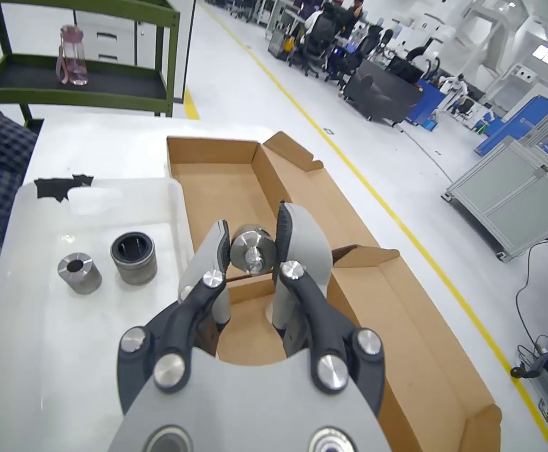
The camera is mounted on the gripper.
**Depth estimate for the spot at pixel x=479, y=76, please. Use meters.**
4.809 meters

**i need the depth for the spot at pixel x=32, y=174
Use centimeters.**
34.3 centimeters

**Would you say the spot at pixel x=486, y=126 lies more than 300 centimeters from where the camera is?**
yes

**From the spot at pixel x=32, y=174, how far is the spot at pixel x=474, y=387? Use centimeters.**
90.5 centimeters

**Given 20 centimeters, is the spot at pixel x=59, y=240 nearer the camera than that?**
no

